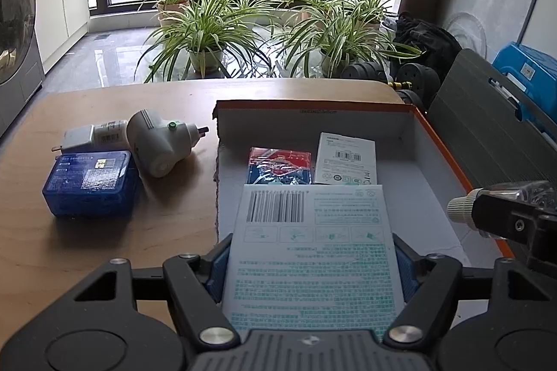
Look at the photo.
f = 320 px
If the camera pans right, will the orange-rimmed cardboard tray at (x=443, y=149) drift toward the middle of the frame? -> Yes
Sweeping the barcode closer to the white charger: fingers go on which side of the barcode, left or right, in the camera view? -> Right
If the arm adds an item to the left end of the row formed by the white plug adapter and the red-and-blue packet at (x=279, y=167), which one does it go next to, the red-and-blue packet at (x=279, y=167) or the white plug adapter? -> The white plug adapter
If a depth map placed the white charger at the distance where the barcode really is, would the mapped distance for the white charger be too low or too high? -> Too low
